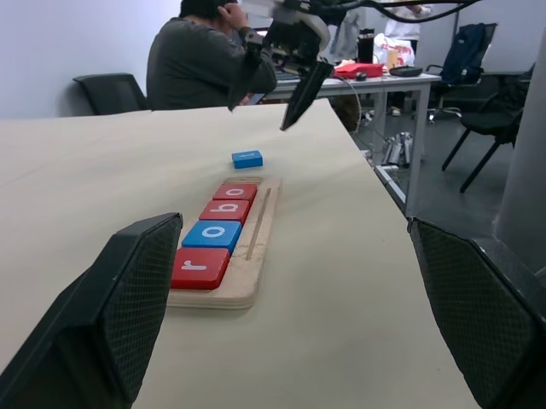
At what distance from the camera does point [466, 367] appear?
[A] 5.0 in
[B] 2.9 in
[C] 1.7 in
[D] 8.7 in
[B] 2.9 in
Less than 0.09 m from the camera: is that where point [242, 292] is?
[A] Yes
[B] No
[B] No
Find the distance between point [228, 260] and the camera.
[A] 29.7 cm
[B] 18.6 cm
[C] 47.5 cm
[B] 18.6 cm
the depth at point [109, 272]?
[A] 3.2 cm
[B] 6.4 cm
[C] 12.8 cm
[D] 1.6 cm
[B] 6.4 cm
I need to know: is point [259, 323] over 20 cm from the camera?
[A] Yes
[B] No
[B] No
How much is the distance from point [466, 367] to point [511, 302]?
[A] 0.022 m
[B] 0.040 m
[A] 0.022 m
